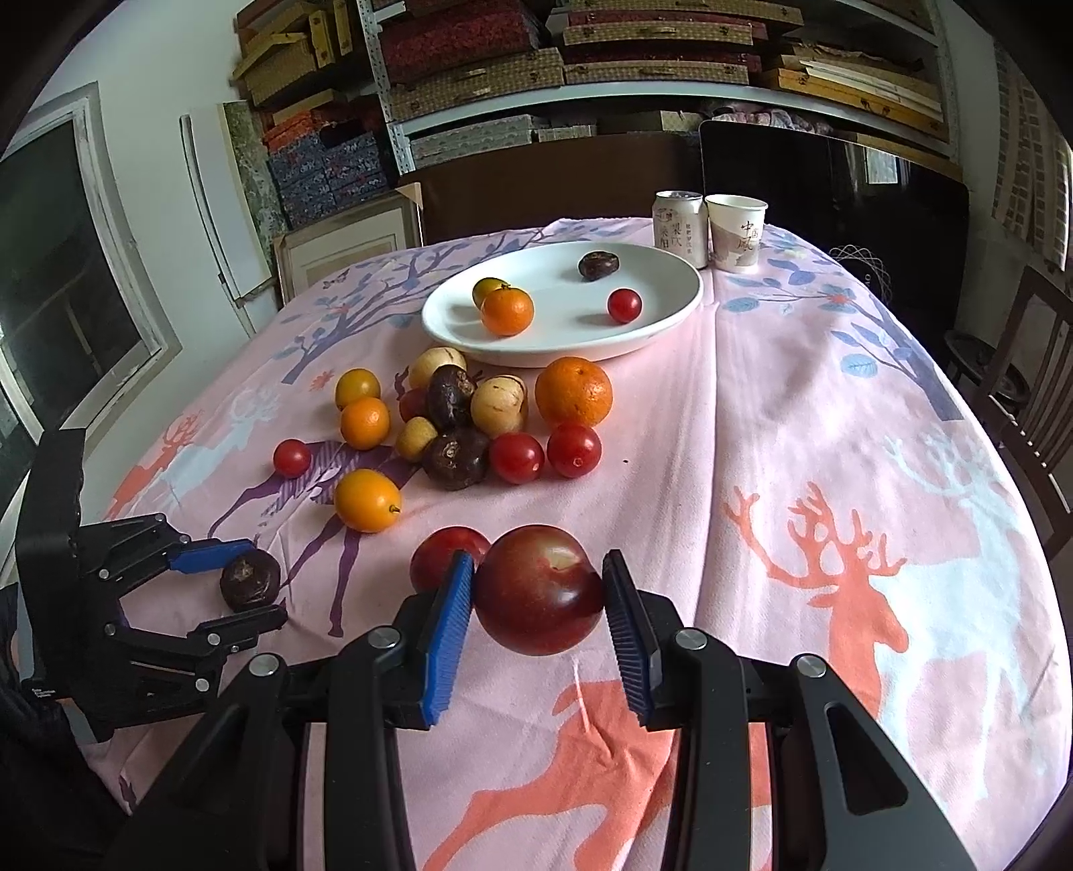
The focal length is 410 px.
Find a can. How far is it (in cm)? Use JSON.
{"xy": [679, 216], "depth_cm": 37.2}
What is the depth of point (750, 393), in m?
0.25
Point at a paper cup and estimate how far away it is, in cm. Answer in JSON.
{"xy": [736, 219], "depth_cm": 34.9}
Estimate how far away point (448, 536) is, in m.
0.17
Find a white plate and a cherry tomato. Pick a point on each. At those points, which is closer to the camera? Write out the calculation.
White plate: at (571, 321), depth ≈ 35.0 cm
Cherry tomato: at (575, 449), depth ≈ 21.5 cm
Comparison: 21.5 < 35.0
Answer: cherry tomato
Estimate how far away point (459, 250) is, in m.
0.59
